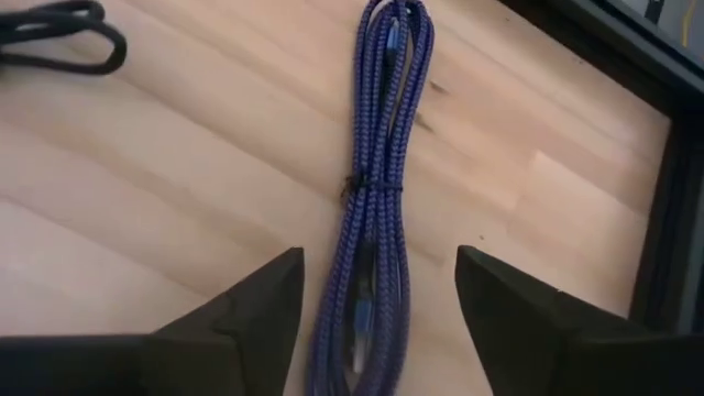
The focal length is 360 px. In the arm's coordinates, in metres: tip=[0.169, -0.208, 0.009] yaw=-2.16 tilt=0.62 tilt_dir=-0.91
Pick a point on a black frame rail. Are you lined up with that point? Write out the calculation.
Black frame rail: pixel (671, 165)
Spot straight below the gripper: (361, 265)
Error right in the picture ~ 0.169 m
Error up in the picture ~ 0.054 m
Picture right, in the arm's axes = (cos(yaw), sin(yaw)) = (cos(-2.16), sin(-2.16)) = (-0.556, -0.831)
Picture up, in the arm's axes = (-sin(yaw), cos(yaw)) = (0.831, -0.556)
Move = error right * picture right + error up * picture up = 0.169 * (-0.556, -0.831) + 0.054 * (0.831, -0.556) = (-0.049, -0.170) m
New position = tip + move = (0.169, -0.208) + (-0.049, -0.170) = (0.120, -0.378) m
Length of the move = sqrt((-0.049)**2 + (-0.170)**2) = 0.177 m
Lined up (within 0.02 m)? 0.177 >= 0.02, so no
